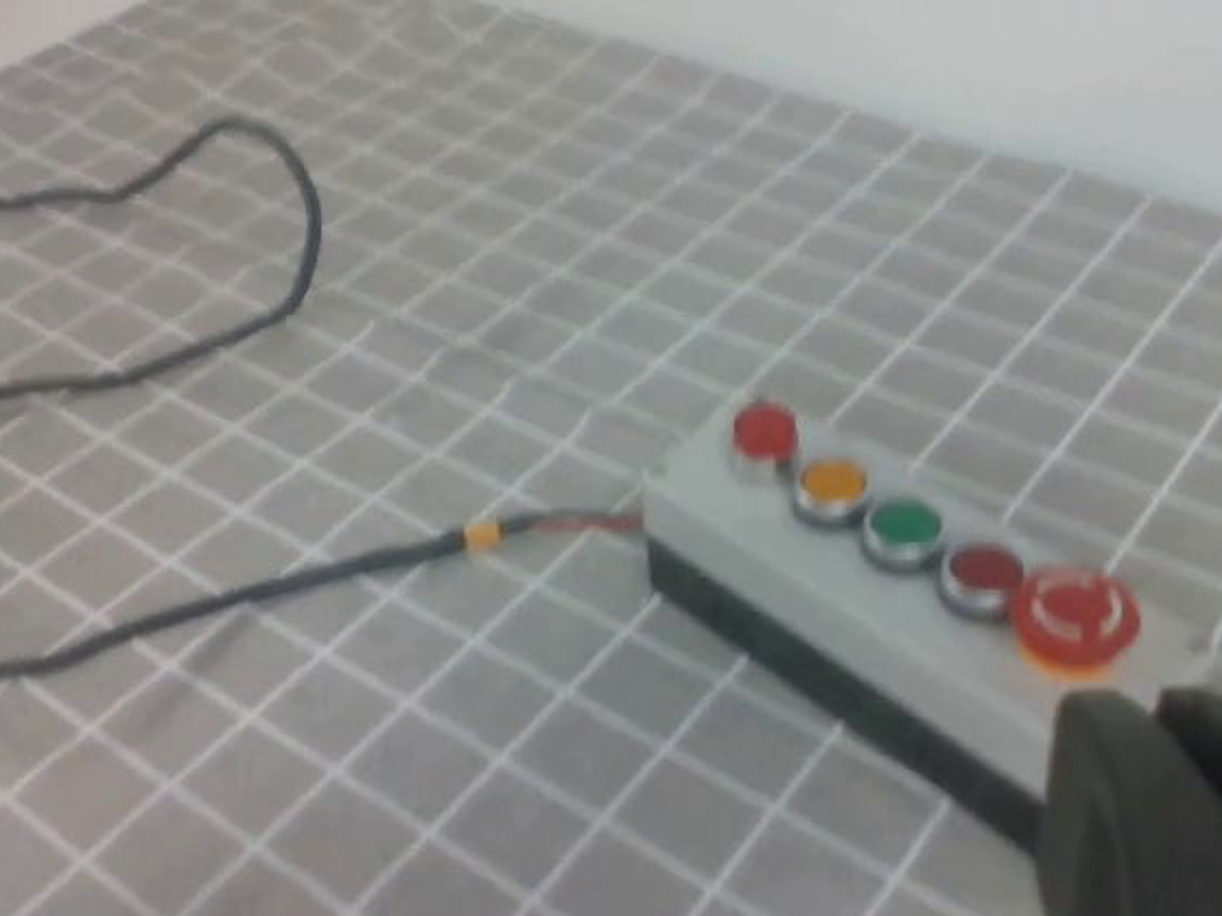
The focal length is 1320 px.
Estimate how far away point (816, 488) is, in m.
0.476
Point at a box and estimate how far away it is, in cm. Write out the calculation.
Pixel: (917, 602)
Edges: (833, 713), (976, 509)
Size in the image = √((976 − 833)² + (713 − 509)²) = 249 px
Real size ≈ 9.1 cm
Distance from the camera = focal length × real size ÷ size in the image = 1320 × 9.1 ÷ 249 = 48.2 cm
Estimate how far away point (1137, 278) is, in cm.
67.9
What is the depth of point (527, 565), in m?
0.561
